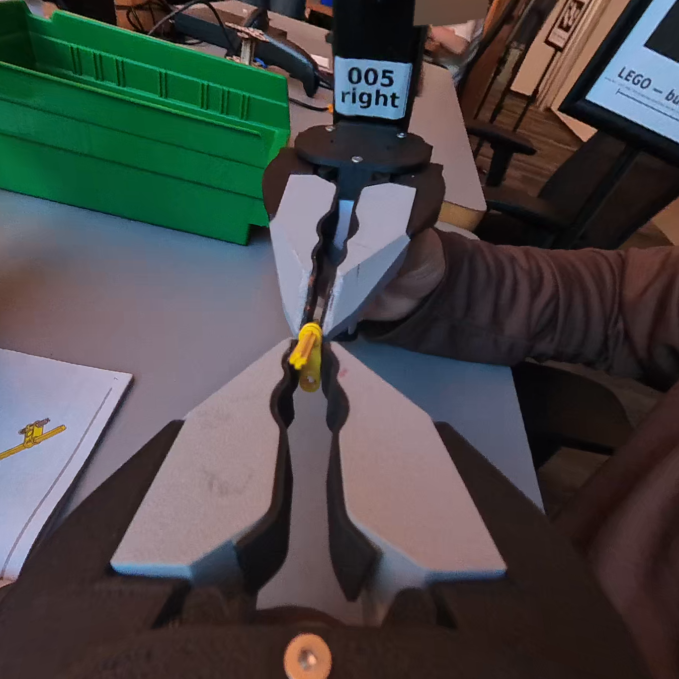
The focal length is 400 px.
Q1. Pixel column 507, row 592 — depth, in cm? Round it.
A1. 6 cm.

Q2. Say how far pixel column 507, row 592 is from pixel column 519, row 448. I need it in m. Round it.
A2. 0.25 m.

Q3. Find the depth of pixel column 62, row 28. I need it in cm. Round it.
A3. 44 cm.

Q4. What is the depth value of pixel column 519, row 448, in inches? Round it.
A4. 11 in.

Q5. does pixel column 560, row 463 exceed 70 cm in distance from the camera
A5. Yep.

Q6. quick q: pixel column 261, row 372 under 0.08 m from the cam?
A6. Nope.

